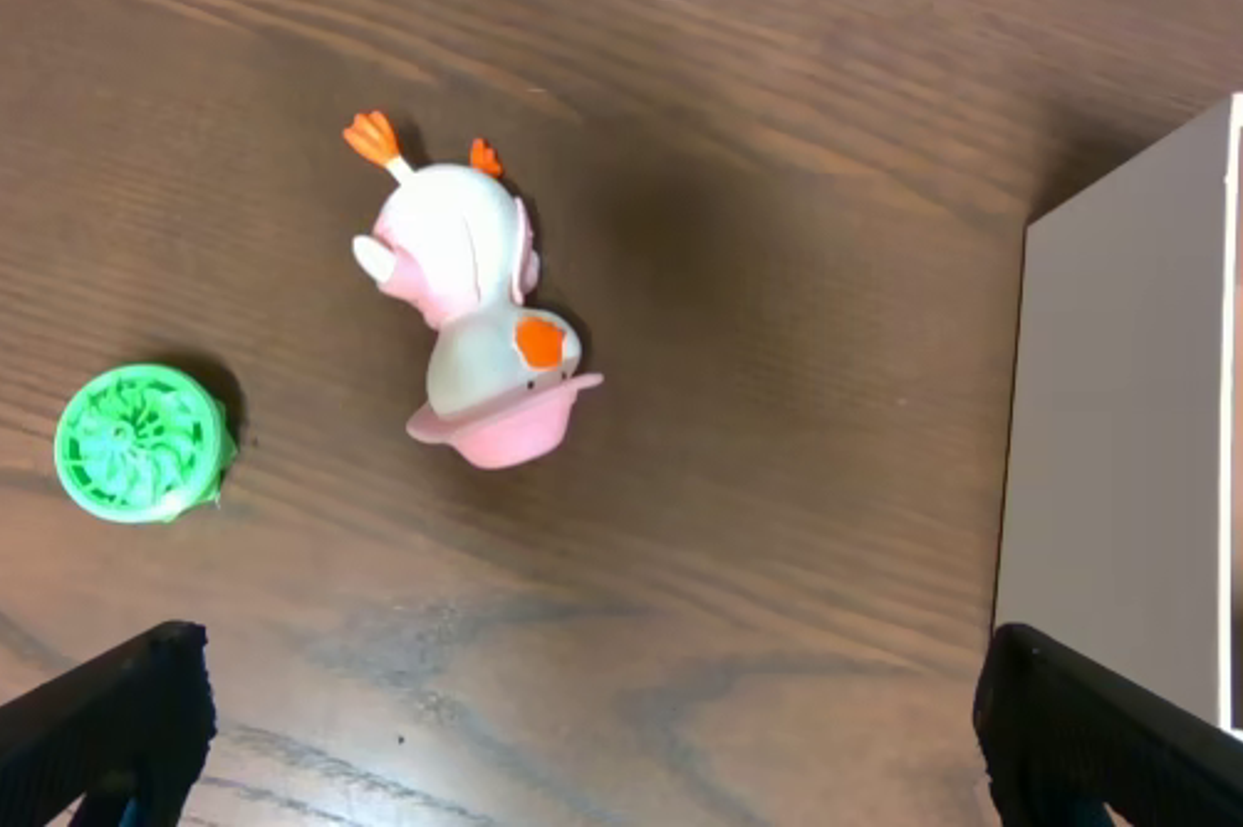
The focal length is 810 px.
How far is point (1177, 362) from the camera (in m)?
0.237
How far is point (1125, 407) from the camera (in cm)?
25.6
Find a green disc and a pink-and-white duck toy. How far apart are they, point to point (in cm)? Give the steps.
Green disc: at (147, 441), depth ~ 25.9 cm
Pink-and-white duck toy: at (474, 345), depth ~ 25.3 cm
Gap in the image plane ~ 11.1 cm
Depth gap = 25.9 - 25.3 = 0.6 cm
Straight-line distance = sqrt(gap in the image plane**2 + depth gap**2) = sqrt(11.1**2 + 0.6**2) = 11.1 cm
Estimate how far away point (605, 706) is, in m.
0.280
